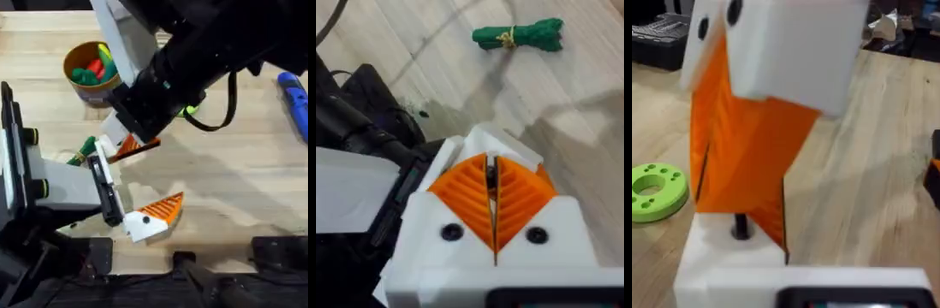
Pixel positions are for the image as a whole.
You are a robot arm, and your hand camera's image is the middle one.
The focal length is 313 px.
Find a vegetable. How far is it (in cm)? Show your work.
Position in the image: (519, 36)
Edges: (471, 34), (561, 34)
Size in the image = 561 - 471 = 90 px
Actual size: about 10.1 cm
Depth = focal length * actual size / size in the image = 313 * 10.1 / 90 = 35.1 cm
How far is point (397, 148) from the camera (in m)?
0.245
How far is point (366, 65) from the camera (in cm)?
44.7
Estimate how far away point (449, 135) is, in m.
0.425
